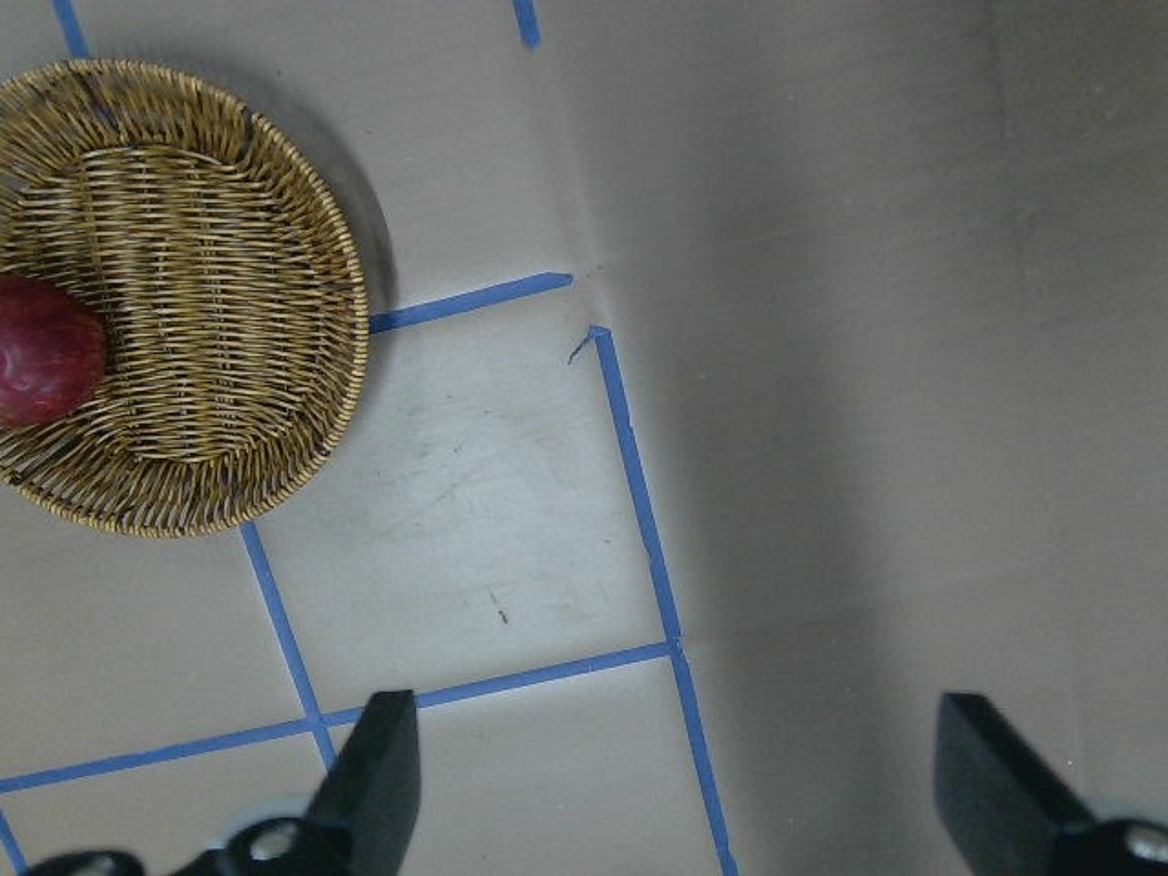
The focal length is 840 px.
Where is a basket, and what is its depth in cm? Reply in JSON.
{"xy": [156, 199], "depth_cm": 45.9}
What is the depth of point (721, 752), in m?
0.540
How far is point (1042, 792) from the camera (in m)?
0.114
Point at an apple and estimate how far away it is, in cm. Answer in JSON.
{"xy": [50, 336], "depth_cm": 43.1}
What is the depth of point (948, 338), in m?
0.480
